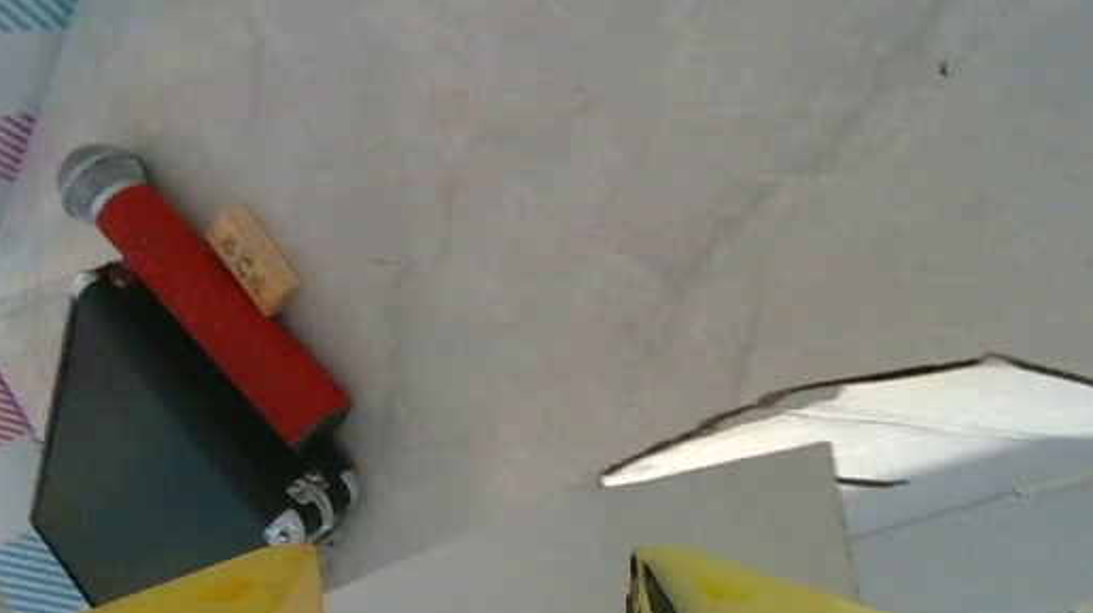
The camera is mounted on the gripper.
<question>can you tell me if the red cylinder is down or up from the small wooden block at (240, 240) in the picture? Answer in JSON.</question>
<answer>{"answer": "down"}</answer>
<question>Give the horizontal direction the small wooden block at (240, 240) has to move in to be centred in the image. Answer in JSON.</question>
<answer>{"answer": "right"}</answer>
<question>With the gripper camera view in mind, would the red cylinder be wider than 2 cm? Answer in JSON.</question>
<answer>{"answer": true}</answer>
